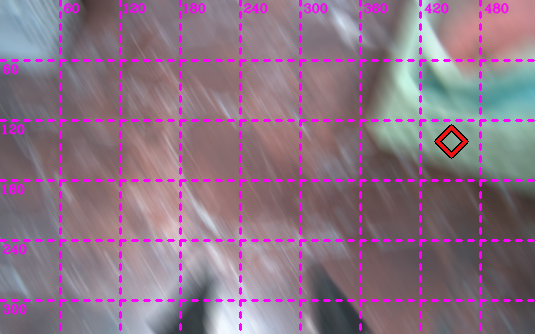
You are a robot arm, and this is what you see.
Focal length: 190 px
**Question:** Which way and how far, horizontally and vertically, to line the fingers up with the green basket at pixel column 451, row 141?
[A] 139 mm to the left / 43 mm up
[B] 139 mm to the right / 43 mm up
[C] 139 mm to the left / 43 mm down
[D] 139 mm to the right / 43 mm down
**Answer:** [B]

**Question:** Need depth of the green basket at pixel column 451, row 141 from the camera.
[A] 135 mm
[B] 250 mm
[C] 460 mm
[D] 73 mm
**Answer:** [A]

